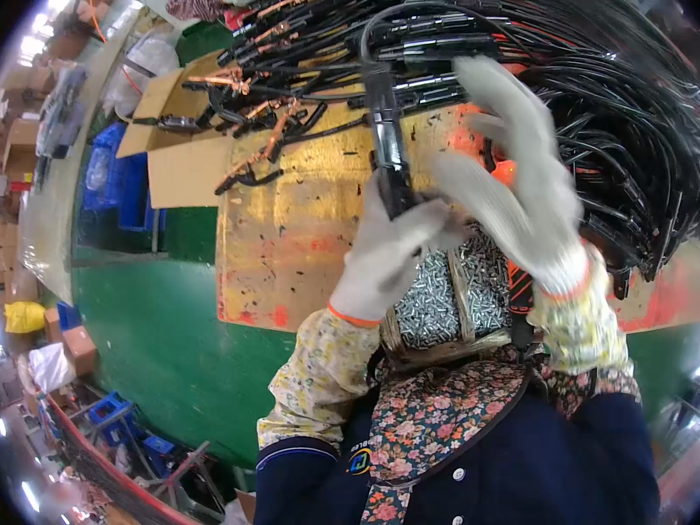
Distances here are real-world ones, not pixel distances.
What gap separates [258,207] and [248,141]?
115 millimetres

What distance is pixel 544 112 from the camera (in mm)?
122

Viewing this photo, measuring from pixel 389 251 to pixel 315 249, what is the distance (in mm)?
174

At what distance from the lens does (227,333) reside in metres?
1.228

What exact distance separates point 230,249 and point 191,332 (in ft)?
3.617

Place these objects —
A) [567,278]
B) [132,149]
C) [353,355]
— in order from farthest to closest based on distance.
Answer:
[132,149], [353,355], [567,278]

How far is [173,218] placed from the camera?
4.103ft

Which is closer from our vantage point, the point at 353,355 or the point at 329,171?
the point at 353,355

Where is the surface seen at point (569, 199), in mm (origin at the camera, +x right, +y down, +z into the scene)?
(149, -44, 135)

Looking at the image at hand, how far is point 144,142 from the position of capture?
54.3cm

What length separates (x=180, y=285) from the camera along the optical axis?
4.092ft

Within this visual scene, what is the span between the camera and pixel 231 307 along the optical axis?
0.413 metres

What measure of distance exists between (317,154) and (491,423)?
1.284 feet

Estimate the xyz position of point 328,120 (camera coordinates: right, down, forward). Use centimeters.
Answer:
(-3.6, -21.5, 37.0)

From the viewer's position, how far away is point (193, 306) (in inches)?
48.48

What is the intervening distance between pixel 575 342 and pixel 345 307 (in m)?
0.233

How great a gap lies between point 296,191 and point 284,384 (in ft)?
0.873

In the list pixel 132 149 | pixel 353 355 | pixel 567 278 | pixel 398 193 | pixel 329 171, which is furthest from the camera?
pixel 132 149

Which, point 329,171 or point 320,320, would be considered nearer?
point 320,320

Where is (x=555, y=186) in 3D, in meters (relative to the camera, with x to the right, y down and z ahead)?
(0.128, -0.049, 0.128)

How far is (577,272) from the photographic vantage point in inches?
5.80

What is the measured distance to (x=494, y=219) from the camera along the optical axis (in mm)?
144
